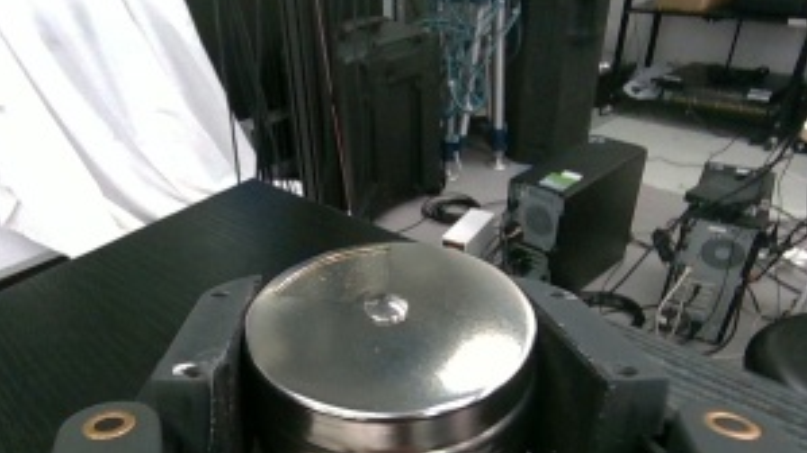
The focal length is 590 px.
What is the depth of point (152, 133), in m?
1.763
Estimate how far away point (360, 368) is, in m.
0.070
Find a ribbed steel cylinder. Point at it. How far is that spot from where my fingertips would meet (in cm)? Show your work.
Where the fingertips would meet: pixel (375, 323), depth ≈ 11.2 cm
Ribbed steel cylinder: pixel (390, 327), depth ≈ 7.7 cm
Ahead = object depth - fingertip depth = 7.7 - 11.2 = -3.5 cm
Right of the fingertips ≈ -0.1 cm
Down from the fingertips ≈ -0.2 cm
Total distance = √(ahead² + right² + down²) = √((-3.5)² + (-0.1)² + (-0.2)²) = 3.5 cm
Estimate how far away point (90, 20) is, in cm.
157.3
